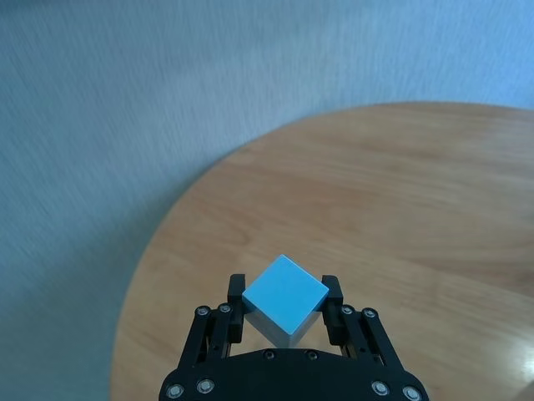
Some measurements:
grip width for the matte light blue cube	35 millimetres
distance from camera to the matte light blue cube	155 millimetres
